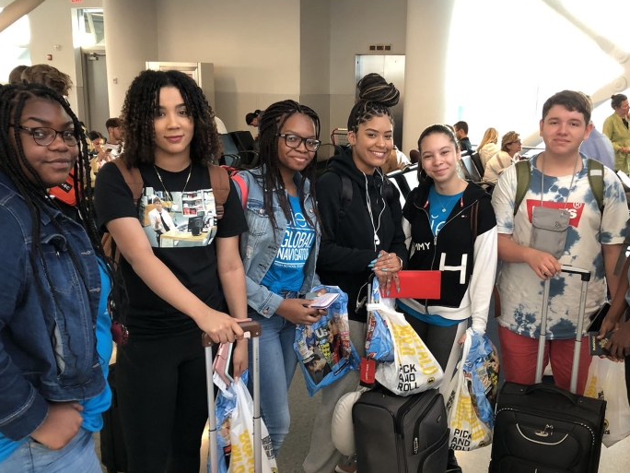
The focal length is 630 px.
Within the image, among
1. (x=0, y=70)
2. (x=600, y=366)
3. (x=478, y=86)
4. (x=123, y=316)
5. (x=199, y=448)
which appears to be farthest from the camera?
(x=0, y=70)

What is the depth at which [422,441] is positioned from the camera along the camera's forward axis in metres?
2.27

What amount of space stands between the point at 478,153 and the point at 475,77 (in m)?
3.83

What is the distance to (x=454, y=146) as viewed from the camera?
2.57 metres

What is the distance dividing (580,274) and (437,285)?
538 mm

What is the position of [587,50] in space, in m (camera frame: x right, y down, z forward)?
(4.94, -3.38, 11.41)

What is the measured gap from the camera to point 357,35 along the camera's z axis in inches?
521

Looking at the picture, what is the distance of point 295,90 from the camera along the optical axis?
41.9 ft

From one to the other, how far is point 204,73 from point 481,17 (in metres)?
5.52

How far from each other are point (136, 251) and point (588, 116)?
174 centimetres

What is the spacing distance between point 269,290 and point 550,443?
3.77 feet

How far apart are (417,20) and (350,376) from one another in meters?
9.01

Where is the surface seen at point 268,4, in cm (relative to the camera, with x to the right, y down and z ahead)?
(-90, -454, 1273)

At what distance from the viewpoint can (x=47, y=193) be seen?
140cm

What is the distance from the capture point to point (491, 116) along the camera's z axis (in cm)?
1200

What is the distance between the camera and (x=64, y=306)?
134 centimetres

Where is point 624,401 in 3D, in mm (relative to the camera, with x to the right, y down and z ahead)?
(1266, 673, 2499)

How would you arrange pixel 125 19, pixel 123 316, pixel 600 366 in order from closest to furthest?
pixel 123 316, pixel 600 366, pixel 125 19

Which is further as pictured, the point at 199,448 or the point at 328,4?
the point at 328,4

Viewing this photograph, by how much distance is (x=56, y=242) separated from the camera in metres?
1.34

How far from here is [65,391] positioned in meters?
1.36

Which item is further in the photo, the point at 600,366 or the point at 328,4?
the point at 328,4

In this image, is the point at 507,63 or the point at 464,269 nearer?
the point at 464,269
